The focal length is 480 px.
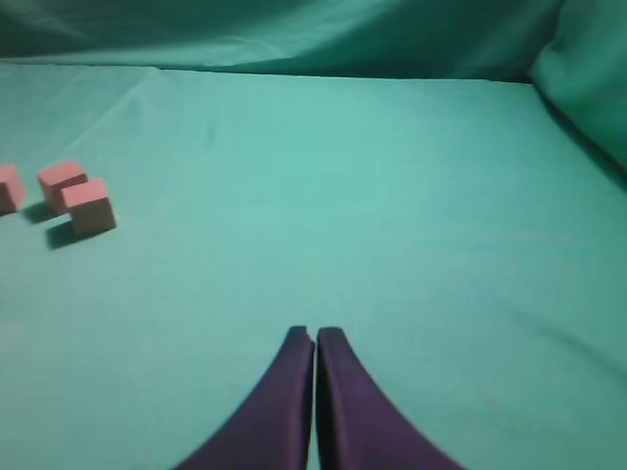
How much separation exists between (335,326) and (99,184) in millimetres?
222

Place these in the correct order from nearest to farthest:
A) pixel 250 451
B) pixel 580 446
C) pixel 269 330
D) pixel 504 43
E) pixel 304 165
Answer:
pixel 250 451, pixel 580 446, pixel 269 330, pixel 304 165, pixel 504 43

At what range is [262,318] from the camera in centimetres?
30.8

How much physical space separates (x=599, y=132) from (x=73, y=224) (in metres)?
0.491

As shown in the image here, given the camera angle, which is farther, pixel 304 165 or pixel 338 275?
pixel 304 165

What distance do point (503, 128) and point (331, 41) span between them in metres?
0.272

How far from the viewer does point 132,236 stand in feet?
1.232

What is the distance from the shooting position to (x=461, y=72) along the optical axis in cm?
67.8

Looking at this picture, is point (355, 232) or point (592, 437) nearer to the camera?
point (592, 437)

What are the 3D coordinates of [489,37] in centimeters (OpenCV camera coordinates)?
(23.1, -23.9, 64.5)

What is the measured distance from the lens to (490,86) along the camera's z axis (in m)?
0.640

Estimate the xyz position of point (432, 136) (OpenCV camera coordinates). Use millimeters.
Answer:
(127, -88, 524)

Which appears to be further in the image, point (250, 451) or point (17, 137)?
point (17, 137)

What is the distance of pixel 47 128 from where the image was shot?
0.529 metres

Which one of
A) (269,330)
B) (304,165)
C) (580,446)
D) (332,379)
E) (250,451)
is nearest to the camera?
(250,451)

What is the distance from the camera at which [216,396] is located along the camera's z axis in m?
0.262

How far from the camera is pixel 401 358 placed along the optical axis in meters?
0.284

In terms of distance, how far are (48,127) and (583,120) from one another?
57.6cm

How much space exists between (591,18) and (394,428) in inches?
23.32

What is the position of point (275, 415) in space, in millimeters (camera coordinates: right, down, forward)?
(-6, 32, 78)

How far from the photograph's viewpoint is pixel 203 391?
264 mm

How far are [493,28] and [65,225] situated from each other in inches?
22.11

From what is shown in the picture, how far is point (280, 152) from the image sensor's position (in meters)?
0.492
